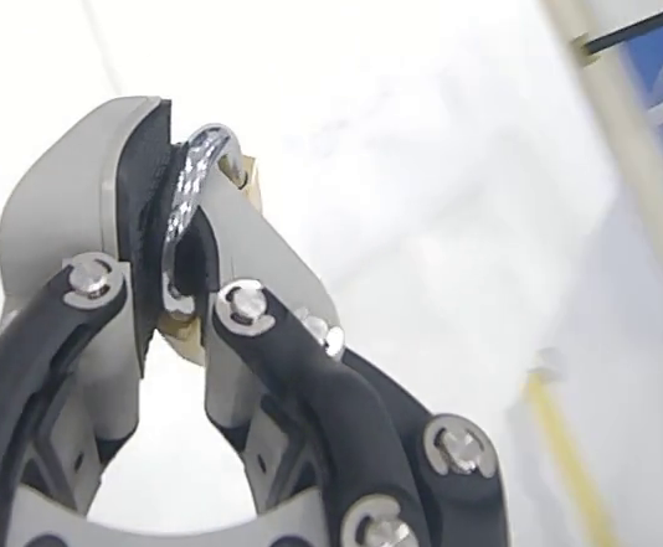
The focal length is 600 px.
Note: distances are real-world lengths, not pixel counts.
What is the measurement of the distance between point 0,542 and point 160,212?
6.5cm

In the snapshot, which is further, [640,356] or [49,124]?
[640,356]

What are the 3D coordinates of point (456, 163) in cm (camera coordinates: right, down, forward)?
(9.0, -8.1, 45.8)

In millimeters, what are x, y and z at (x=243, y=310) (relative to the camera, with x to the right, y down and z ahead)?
(-12, 5, 87)

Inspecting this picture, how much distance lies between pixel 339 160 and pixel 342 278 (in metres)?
0.067

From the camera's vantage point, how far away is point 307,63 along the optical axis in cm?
33.6

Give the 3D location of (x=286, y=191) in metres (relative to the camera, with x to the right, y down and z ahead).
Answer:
(-0.022, -0.041, 0.308)

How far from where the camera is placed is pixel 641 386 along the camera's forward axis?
270.9 cm

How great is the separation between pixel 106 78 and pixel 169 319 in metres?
0.155

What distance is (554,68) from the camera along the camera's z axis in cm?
66.4

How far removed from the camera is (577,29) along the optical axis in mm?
2754

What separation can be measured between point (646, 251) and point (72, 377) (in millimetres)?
3224

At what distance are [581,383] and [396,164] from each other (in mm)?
2089

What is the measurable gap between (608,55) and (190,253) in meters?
3.039

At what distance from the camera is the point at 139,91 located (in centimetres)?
24.2

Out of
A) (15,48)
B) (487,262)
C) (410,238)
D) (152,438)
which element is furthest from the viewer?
(487,262)

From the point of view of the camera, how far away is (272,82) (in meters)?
0.310

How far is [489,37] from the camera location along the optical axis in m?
0.545

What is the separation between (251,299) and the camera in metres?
0.090

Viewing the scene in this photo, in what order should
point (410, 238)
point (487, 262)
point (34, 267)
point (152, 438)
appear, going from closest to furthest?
point (34, 267) < point (152, 438) < point (410, 238) < point (487, 262)

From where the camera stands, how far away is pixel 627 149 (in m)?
2.882

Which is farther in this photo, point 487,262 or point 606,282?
point 606,282

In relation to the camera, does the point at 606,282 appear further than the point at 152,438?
Yes
